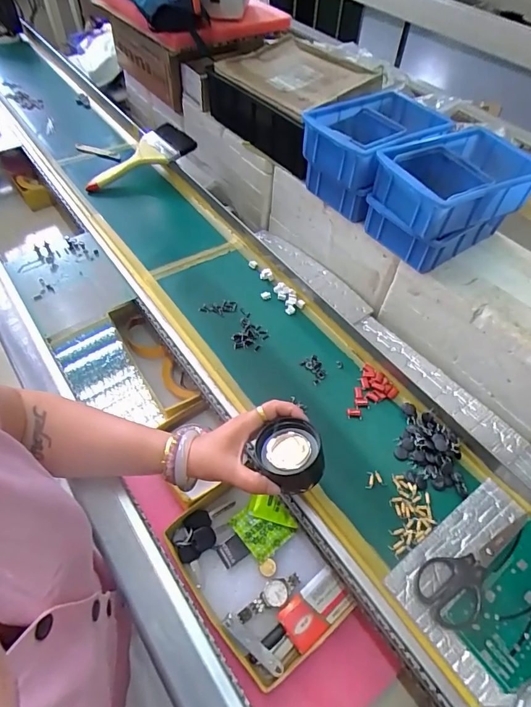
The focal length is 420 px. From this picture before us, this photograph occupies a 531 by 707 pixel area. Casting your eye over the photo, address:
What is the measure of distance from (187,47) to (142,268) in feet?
1.589

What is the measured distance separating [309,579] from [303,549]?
0.110 ft

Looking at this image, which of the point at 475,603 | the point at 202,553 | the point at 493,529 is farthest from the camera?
the point at 202,553

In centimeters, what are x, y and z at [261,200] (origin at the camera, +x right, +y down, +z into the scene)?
(-0.8, -30.2, 83.4)

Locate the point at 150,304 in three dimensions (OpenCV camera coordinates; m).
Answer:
(-0.173, -0.074, 0.639)

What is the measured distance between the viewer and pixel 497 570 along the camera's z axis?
423 mm

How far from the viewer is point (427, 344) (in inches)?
25.50

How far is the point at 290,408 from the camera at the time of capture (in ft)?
1.410

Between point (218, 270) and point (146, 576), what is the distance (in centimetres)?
44.5

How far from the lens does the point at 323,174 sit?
2.132 ft

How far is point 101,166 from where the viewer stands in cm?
86.7

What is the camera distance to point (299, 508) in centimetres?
47.1

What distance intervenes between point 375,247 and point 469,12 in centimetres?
29.2

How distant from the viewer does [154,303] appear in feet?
2.078

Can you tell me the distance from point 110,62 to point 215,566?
1.218m

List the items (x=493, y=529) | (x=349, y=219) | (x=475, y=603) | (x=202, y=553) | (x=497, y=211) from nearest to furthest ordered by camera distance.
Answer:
(x=475, y=603) < (x=493, y=529) < (x=202, y=553) < (x=497, y=211) < (x=349, y=219)

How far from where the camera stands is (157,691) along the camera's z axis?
50.1cm

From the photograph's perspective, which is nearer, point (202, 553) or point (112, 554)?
point (112, 554)

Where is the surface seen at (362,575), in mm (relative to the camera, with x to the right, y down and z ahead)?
(98, 224, 427)

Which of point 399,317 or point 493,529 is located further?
point 399,317

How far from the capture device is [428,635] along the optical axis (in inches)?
15.27

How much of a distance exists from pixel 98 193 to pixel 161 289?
30.9 cm

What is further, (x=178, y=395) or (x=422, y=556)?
(x=178, y=395)
